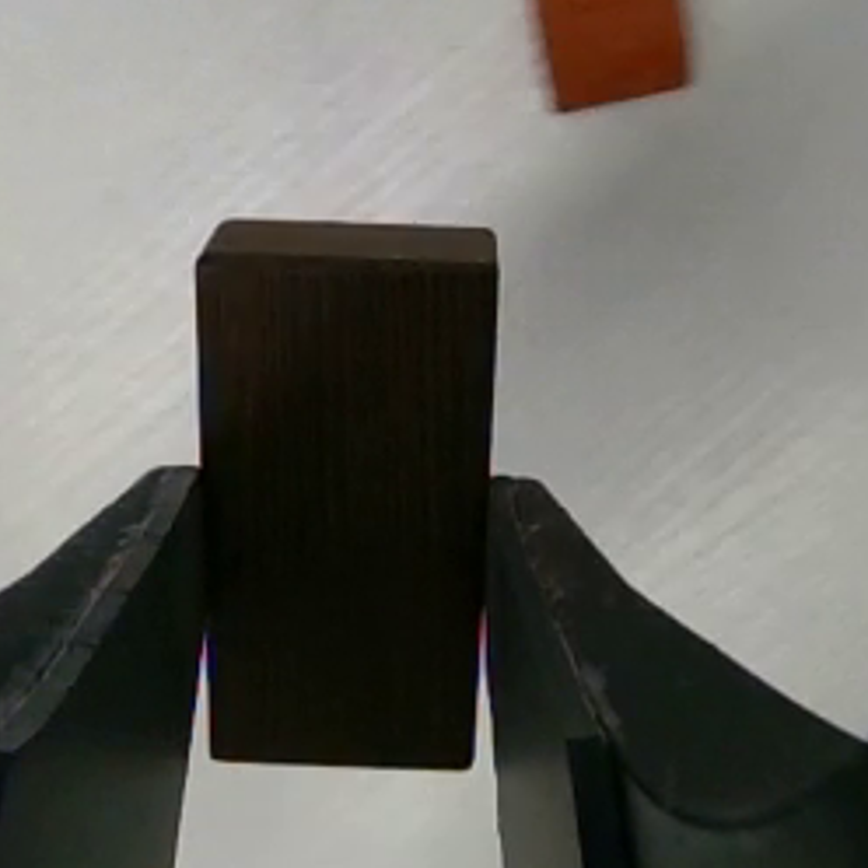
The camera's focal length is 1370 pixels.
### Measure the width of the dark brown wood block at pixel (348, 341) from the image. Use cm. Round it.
3

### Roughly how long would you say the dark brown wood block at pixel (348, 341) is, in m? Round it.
0.06

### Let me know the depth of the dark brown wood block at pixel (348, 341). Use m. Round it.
0.13

